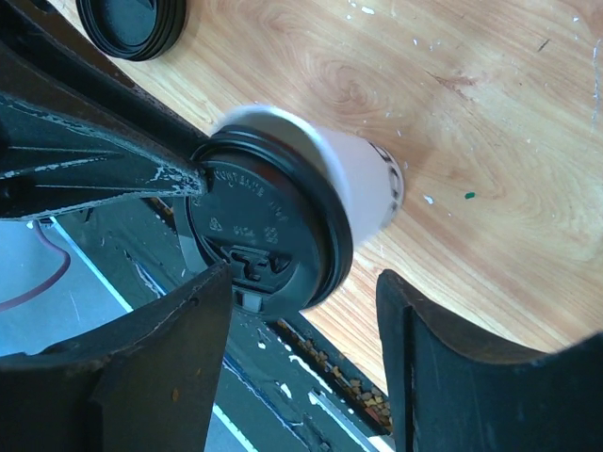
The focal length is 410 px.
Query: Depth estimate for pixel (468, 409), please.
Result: 5.4 centimeters
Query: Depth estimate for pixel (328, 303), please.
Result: 31.1 centimeters
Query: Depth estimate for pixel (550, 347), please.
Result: 23.1 centimeters
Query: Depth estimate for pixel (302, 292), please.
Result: 16.8 centimeters
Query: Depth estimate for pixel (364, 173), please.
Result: 19.9 centimeters
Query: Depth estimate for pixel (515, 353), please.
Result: 6.7 centimeters
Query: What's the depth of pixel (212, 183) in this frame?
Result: 16.6 centimeters
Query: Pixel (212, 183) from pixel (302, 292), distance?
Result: 5.8 centimeters
